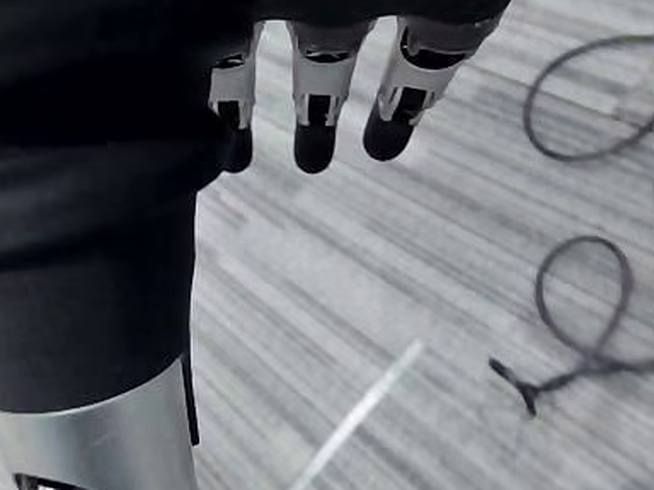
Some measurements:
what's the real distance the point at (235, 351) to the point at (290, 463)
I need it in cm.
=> 14.6 cm
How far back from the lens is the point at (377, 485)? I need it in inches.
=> 20.0 in
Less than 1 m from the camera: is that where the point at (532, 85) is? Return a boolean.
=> True
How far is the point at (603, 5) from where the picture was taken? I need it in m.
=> 0.646 m
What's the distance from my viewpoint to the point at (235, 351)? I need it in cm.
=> 61.5 cm
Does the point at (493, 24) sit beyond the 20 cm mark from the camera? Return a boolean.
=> False
